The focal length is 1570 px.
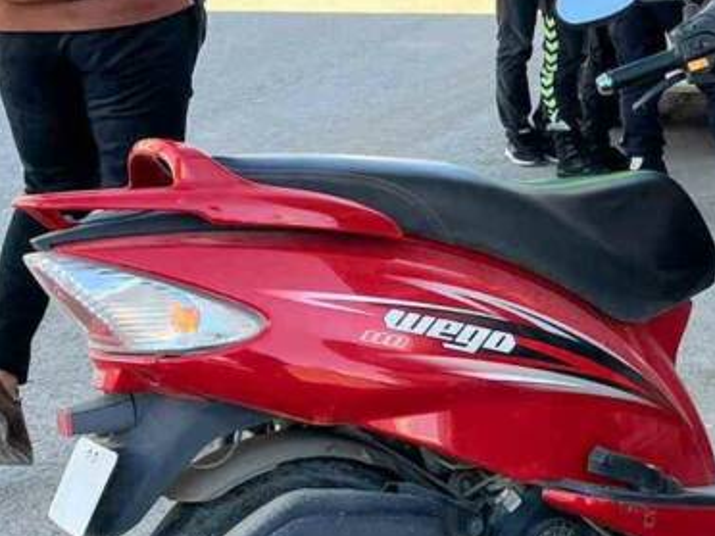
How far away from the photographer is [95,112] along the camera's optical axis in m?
3.79

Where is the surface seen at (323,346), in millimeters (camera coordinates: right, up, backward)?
(-48, -117, -2364)

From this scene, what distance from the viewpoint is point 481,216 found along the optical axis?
250cm

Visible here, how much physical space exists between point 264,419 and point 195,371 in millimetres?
162

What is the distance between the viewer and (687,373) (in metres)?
4.42

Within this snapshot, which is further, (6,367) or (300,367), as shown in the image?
(6,367)

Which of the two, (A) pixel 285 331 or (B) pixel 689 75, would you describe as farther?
(B) pixel 689 75

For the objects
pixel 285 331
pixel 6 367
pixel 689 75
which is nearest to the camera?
pixel 285 331

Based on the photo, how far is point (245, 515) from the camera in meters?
2.49

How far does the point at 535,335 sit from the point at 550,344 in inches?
1.3

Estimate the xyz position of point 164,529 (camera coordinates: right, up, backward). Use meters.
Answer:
(-0.30, -0.41, -2.53)

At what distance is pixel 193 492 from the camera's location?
2.49 meters

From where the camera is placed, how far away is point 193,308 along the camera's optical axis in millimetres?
2368

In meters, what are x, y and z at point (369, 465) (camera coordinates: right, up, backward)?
(0.02, -0.32, -2.53)

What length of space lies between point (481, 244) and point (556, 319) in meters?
0.17

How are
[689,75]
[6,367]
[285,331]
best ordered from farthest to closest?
1. [6,367]
2. [689,75]
3. [285,331]

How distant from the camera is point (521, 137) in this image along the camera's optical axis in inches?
283

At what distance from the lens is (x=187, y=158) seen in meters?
2.44

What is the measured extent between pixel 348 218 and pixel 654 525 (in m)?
0.75

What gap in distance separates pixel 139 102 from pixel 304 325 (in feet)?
5.08

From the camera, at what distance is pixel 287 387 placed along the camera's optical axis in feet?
7.80

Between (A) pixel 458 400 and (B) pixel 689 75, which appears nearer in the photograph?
(A) pixel 458 400

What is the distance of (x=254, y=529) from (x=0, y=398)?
1.66 metres
